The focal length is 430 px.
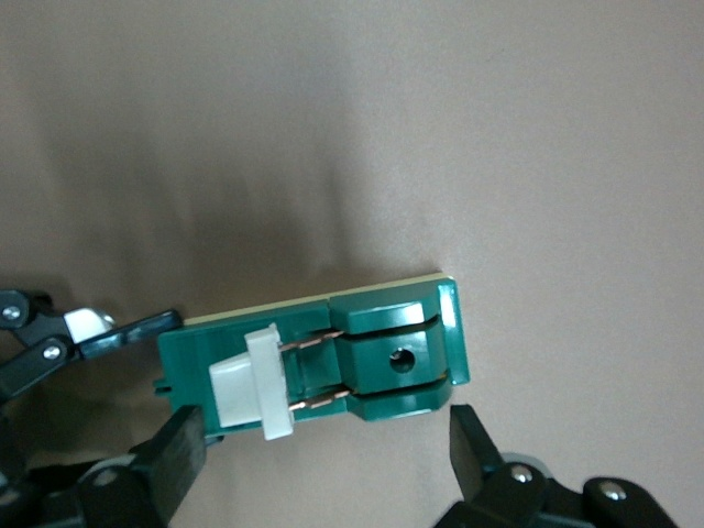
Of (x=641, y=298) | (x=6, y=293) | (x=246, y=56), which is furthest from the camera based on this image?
(x=641, y=298)

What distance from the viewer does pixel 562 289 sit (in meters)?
0.197

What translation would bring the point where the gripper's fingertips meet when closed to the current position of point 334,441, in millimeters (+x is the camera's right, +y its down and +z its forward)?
(1, 23, 35)

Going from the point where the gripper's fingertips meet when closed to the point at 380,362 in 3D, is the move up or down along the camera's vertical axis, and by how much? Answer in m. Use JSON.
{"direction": "up", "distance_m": 0.026}

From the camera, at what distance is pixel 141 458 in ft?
0.384

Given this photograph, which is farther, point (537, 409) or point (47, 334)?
point (537, 409)

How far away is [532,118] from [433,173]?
51mm

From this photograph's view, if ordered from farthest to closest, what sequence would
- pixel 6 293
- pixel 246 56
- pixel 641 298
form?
1. pixel 641 298
2. pixel 246 56
3. pixel 6 293

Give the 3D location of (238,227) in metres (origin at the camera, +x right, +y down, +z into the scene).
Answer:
(-0.051, -0.017, 0.186)

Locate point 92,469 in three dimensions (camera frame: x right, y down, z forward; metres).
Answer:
(-0.108, 0.084, 0.174)

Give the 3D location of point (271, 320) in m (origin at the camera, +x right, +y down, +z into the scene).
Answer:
(-0.032, 0.021, 0.162)

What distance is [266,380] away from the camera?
14.7 cm

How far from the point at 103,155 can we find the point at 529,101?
18.7 cm

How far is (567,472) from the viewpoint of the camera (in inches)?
8.12

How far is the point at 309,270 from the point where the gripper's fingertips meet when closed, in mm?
64

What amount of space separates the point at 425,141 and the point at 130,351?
0.525 feet

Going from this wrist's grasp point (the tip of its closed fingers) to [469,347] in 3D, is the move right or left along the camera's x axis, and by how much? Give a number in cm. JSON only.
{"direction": "right", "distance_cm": 6.4}

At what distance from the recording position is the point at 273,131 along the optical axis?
18.3 centimetres

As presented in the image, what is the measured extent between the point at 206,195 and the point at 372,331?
0.094 metres

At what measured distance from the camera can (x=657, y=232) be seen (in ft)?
0.645

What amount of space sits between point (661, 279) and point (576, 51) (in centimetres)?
11.3

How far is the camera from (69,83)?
0.579 ft

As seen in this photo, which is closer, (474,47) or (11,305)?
(11,305)

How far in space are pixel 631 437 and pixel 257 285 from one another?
0.194m

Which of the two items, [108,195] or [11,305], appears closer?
[11,305]

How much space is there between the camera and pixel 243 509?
200 millimetres

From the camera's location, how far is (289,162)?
7.27 inches
